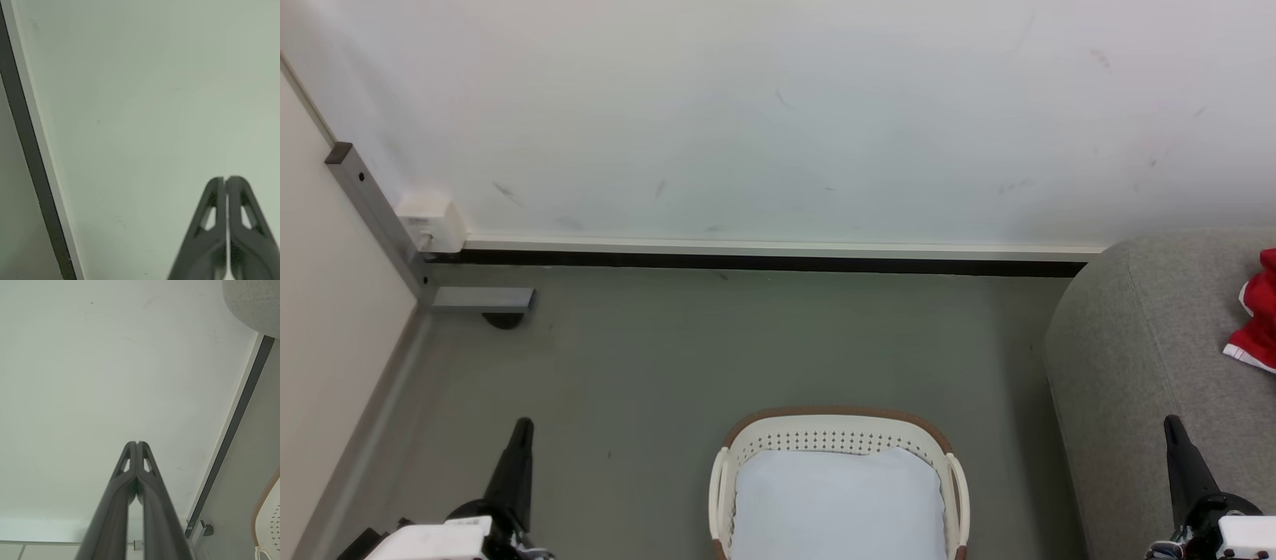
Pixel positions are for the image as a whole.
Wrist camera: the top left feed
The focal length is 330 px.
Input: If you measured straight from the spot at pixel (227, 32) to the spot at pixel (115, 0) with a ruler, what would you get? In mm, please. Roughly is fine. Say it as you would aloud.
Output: two hundred twenty-four millimetres
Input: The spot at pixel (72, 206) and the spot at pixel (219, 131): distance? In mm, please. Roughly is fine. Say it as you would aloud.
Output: four hundred forty-five millimetres
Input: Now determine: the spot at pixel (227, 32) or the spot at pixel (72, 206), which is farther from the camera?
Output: the spot at pixel (72, 206)
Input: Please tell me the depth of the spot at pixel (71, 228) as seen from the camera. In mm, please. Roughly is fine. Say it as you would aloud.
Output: nine hundred fifty millimetres
